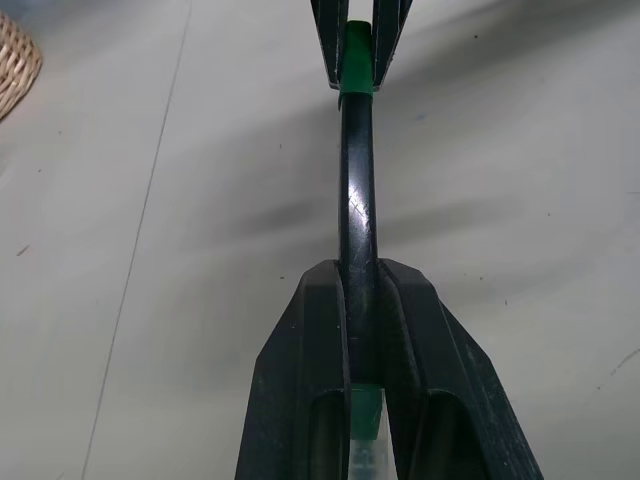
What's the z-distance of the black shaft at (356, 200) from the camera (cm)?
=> About 9.9 cm.
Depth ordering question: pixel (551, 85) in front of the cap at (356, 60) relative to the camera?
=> No.
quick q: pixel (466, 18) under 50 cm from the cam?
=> Yes.
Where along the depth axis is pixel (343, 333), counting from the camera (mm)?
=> About 67 mm.
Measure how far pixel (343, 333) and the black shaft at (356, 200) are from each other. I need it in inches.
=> About 1.6 in.
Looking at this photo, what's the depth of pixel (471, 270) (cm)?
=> About 16.8 cm.
